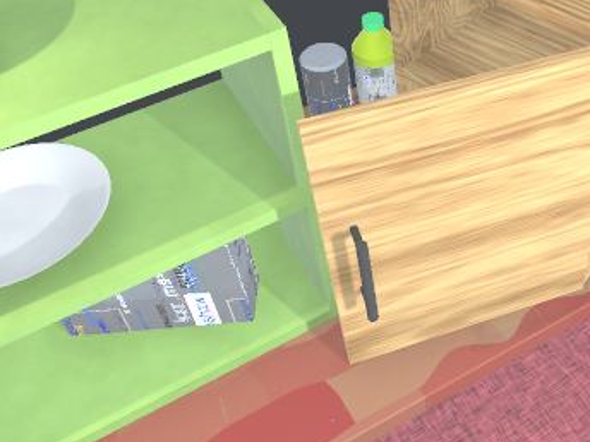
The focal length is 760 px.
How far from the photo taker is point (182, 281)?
85.4 centimetres

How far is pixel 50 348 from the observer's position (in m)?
0.932

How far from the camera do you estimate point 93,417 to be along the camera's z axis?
863 mm

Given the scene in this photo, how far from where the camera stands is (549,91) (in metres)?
0.630

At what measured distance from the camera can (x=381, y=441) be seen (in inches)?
67.05

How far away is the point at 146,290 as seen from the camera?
0.868 meters

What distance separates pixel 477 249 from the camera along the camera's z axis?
76.4 cm

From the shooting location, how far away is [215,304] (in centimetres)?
88.2

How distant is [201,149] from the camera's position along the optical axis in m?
0.827
